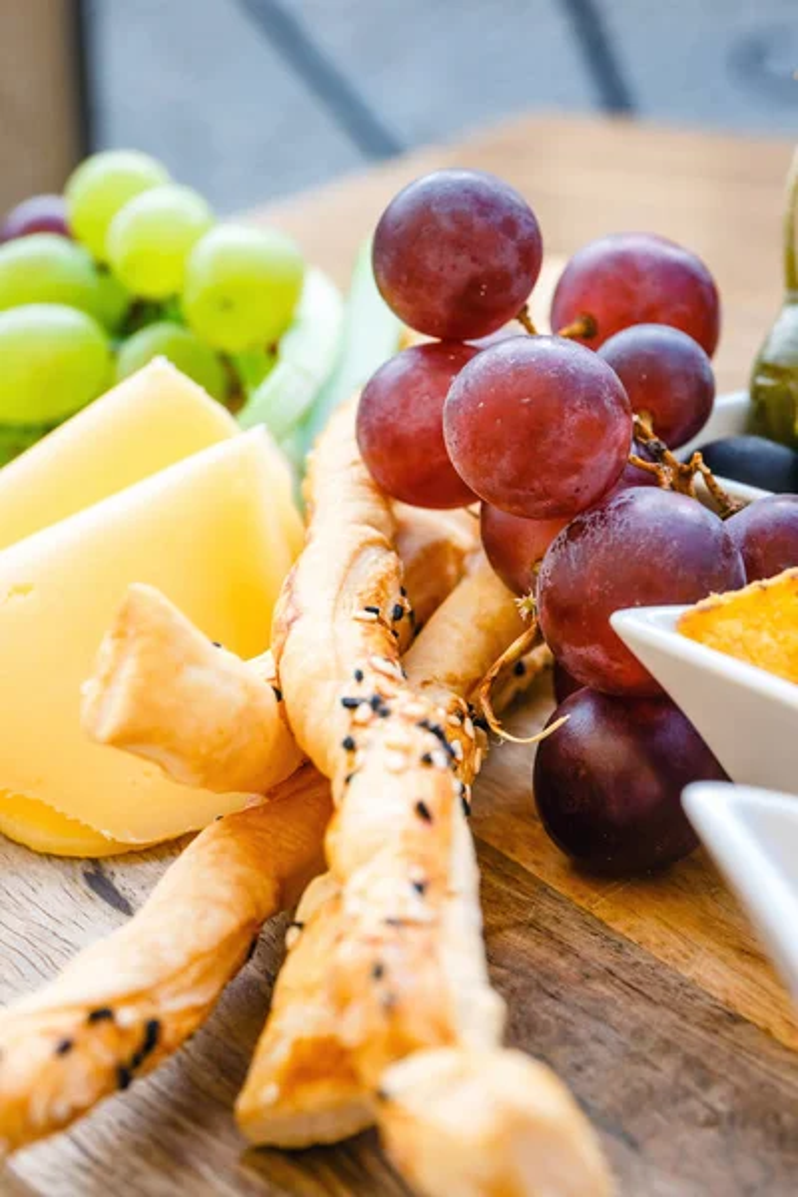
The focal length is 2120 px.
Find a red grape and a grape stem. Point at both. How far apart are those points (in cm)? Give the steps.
Red grape: pixel (629, 577), depth ≈ 24.6 cm
Grape stem: pixel (679, 469), depth ≈ 26.2 cm
Gap across the image ≈ 1.6 cm
Depth gap = 26.2 − 24.6 = 1.6 cm
Total distance = √(gap across the image² + depth gap²) = √(1.6² + 1.6²) = 2.3 cm
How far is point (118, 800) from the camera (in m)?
0.278
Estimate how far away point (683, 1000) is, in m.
0.248
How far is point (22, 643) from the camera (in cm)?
27.7
